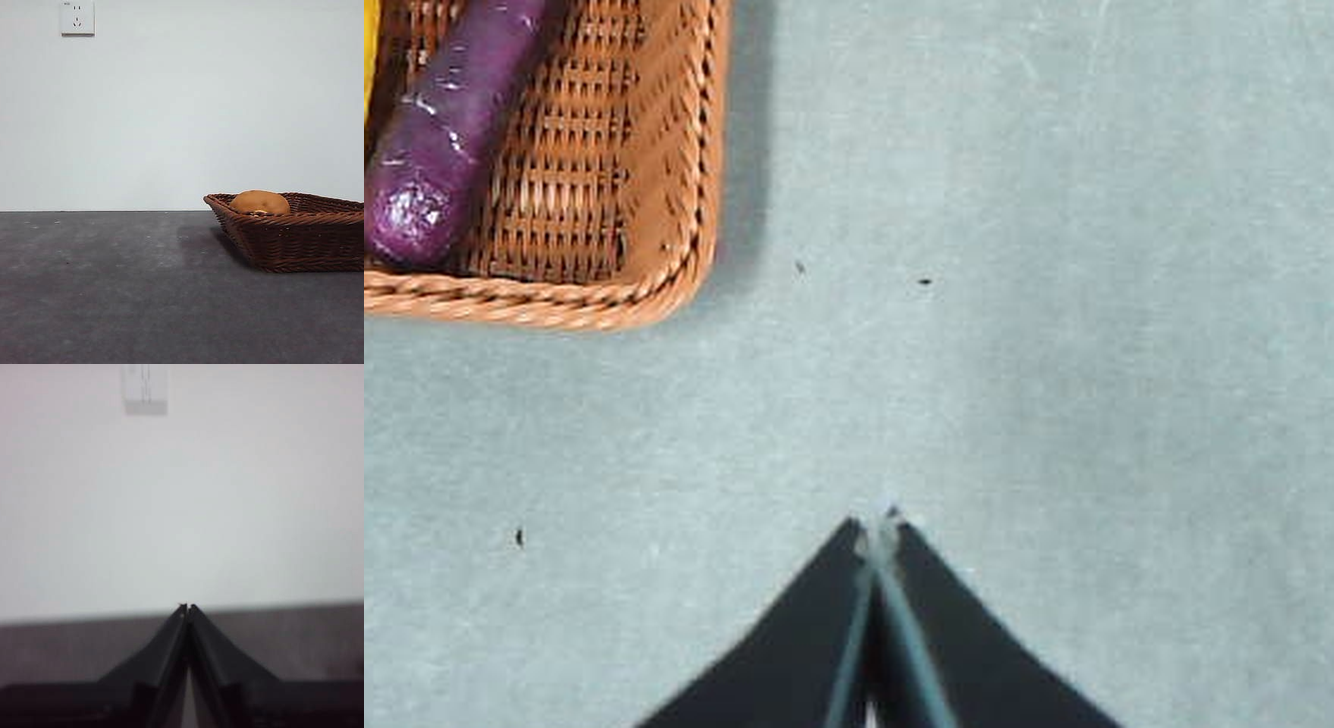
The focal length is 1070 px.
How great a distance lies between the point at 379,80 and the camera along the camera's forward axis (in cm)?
42.2

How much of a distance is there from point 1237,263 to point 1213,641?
0.17 meters

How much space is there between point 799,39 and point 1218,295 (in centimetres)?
22.1

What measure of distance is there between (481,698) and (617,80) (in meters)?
0.24

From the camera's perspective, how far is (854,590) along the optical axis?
0.11 metres

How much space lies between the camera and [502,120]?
1.306 ft

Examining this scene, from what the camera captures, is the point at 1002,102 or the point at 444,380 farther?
the point at 1002,102

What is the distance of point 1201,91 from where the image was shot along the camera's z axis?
514 millimetres

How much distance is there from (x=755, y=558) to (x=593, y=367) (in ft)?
0.31

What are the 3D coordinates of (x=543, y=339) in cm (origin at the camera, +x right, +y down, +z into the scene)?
(-11.6, -1.0, 41.3)

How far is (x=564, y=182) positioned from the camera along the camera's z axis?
42.5 cm

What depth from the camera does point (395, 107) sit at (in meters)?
0.42

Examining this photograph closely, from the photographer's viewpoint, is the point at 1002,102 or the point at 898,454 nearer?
the point at 898,454

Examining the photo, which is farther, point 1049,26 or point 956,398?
point 1049,26

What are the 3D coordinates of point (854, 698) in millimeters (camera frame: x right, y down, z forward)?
(1, 31, 100)

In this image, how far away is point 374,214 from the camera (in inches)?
14.53

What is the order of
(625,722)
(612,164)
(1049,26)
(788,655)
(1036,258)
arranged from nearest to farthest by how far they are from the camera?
(788,655), (625,722), (612,164), (1036,258), (1049,26)

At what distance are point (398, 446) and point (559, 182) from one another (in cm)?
11.6

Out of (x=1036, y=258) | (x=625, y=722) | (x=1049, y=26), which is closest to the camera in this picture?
(x=625, y=722)

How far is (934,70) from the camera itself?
1.605 ft

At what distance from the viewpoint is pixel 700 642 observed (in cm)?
38.6

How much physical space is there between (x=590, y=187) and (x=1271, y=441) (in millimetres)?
303

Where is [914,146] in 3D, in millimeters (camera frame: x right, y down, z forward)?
(29, -97, 474)
